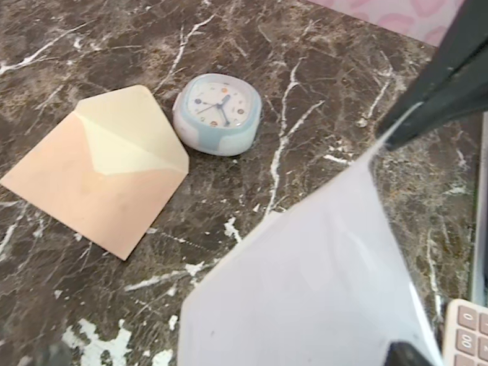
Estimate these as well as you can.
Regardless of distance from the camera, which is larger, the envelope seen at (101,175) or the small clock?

the envelope

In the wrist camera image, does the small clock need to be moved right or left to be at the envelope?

left

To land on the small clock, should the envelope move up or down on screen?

up

